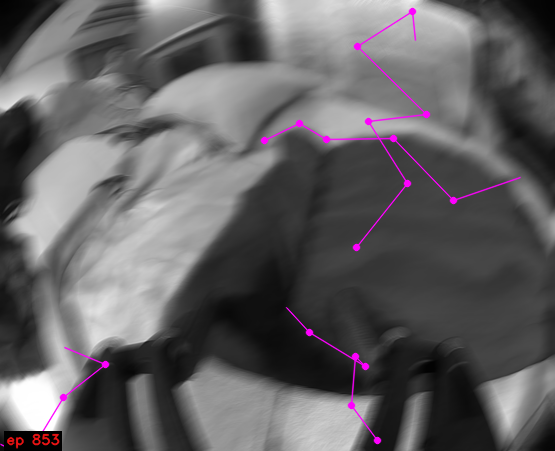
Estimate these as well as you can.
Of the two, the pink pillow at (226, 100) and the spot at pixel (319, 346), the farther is the pink pillow at (226, 100).
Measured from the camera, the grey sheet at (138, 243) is 12 in away.
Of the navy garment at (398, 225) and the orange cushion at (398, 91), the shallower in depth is the navy garment.
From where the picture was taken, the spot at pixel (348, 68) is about 26 in away.
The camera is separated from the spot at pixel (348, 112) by 19 in.
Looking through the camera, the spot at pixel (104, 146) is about 16 in away.
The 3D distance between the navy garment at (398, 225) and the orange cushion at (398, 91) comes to 29 in.
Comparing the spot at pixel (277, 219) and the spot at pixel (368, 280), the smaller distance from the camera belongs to the spot at pixel (368, 280).
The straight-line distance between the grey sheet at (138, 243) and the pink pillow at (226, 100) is 12 in.
